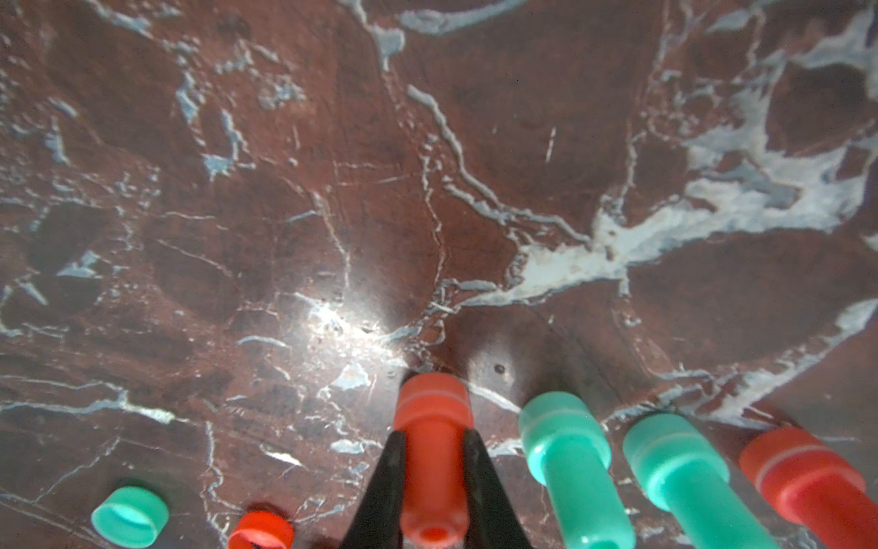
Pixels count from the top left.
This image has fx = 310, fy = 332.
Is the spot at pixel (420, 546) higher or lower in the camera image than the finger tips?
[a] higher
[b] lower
[b] lower
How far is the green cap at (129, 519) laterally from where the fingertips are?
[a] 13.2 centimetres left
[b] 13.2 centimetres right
[a] 13.2 centimetres left
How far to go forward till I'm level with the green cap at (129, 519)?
1.1 centimetres
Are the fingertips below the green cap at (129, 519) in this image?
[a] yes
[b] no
[b] no
